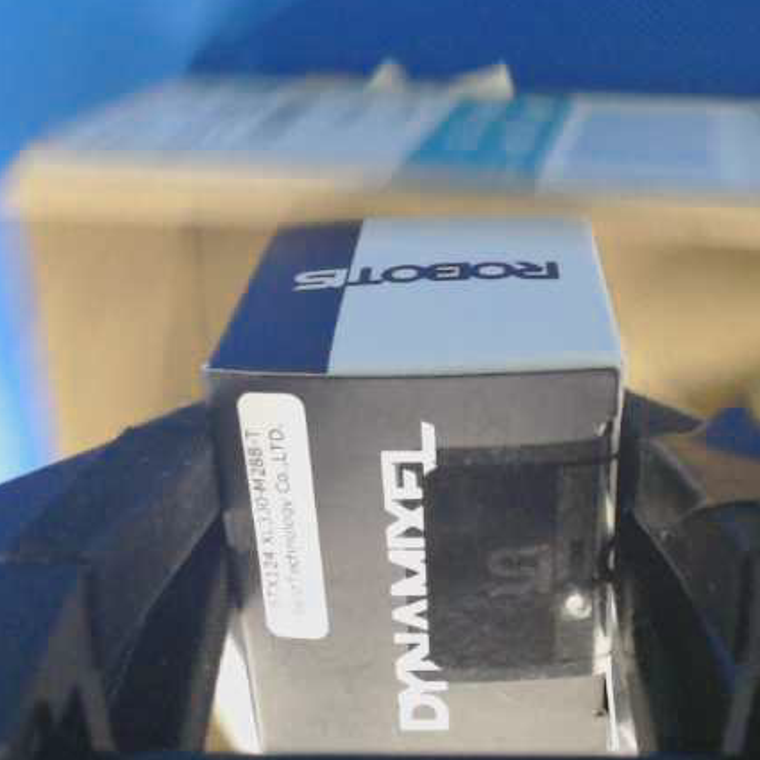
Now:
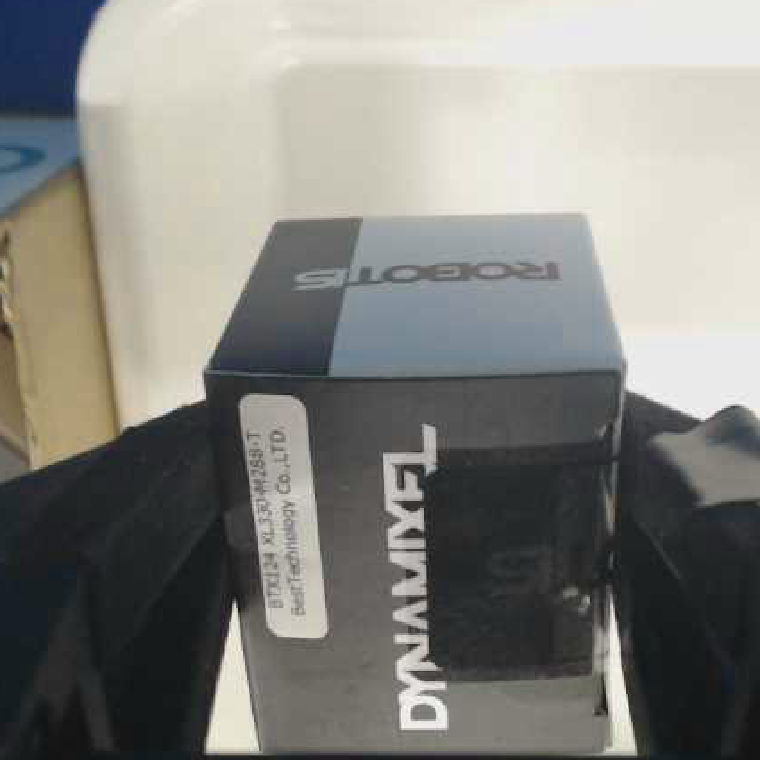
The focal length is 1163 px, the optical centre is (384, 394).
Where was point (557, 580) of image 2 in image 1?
moved
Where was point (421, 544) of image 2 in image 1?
moved
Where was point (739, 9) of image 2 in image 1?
out of view
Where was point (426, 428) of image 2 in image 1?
moved
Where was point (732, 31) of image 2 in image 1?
out of view
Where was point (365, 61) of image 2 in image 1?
out of view
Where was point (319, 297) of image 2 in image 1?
moved
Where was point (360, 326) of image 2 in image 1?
moved
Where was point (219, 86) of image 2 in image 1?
out of view
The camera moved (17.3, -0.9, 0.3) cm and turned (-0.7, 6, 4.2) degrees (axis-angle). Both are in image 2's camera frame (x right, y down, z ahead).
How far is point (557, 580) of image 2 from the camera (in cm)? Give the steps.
Same point in image 1: it moved, so can't triangulate
Depth by eye ≈ 13.6 cm
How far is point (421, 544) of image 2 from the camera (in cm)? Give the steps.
Same point in image 1: it moved, so can't triangulate
Depth by eye ≈ 13.6 cm
